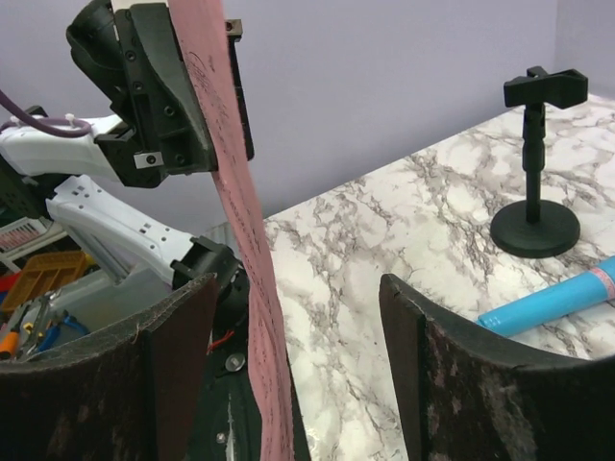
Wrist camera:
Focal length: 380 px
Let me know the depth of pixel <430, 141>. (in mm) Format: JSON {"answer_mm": 835}
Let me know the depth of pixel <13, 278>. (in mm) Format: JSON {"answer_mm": 2210}
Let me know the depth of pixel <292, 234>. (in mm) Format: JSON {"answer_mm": 722}
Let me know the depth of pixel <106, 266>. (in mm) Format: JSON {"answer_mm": 792}
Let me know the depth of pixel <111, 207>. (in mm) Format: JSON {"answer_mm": 513}
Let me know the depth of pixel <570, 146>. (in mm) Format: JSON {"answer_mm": 636}
